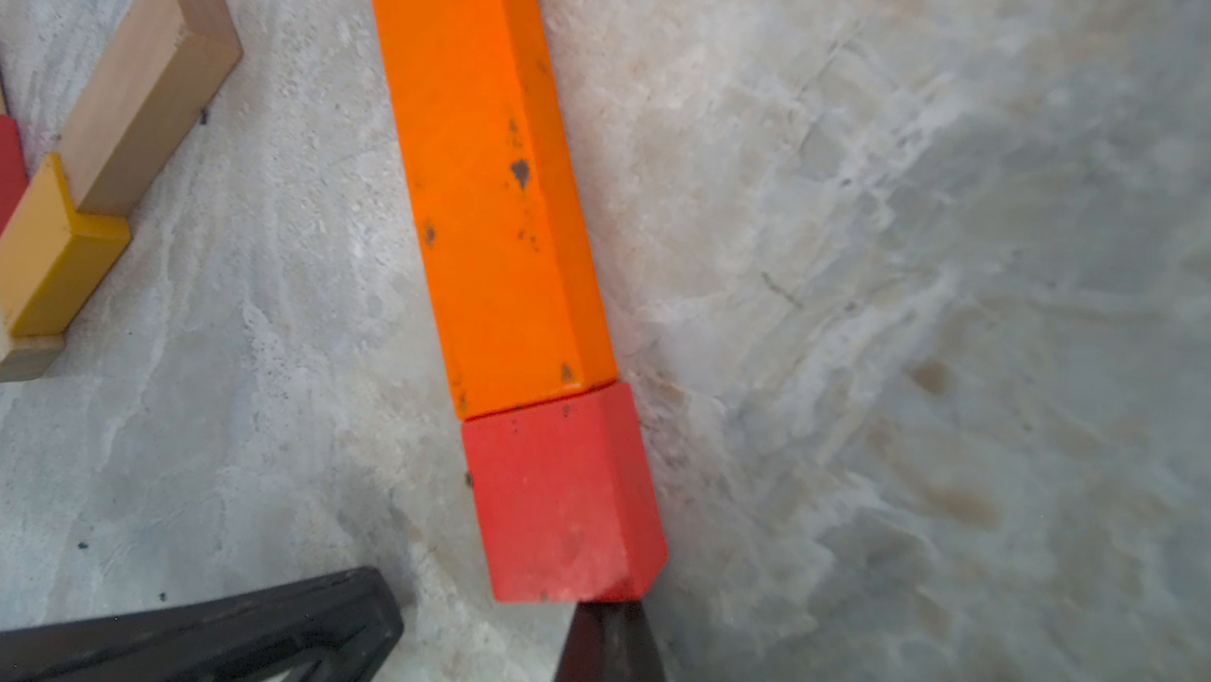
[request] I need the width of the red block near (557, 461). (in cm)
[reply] Probably around 3.2cm.
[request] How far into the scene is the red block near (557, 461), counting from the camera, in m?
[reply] 0.088m.
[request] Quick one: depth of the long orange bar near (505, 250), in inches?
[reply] I'd estimate 3.6in.
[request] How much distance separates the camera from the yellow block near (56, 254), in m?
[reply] 0.162m or so.
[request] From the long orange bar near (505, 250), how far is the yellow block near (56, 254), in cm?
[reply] About 17.0cm.
